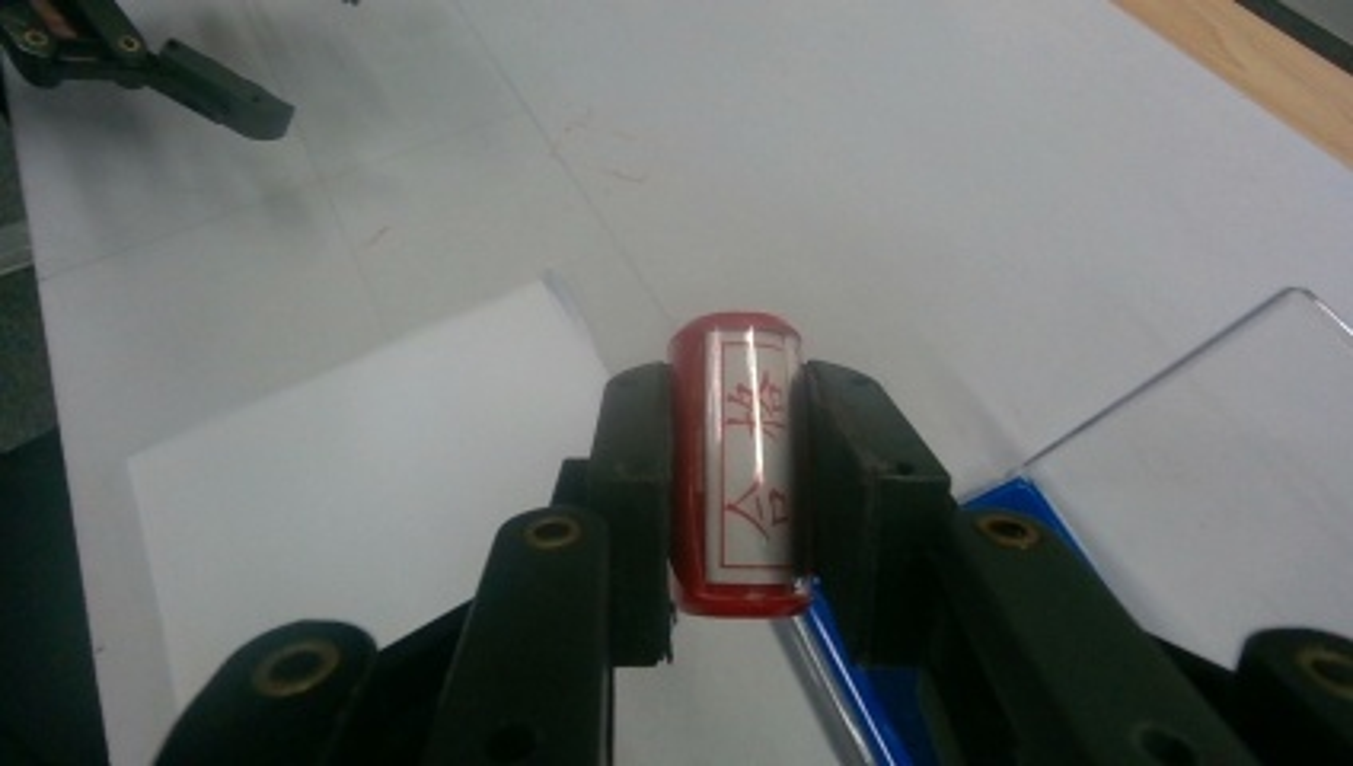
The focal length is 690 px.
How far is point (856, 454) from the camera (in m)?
0.080
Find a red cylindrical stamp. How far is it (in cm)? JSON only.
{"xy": [735, 349], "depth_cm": 10.4}
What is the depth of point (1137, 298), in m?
0.262
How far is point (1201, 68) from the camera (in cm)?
33.0
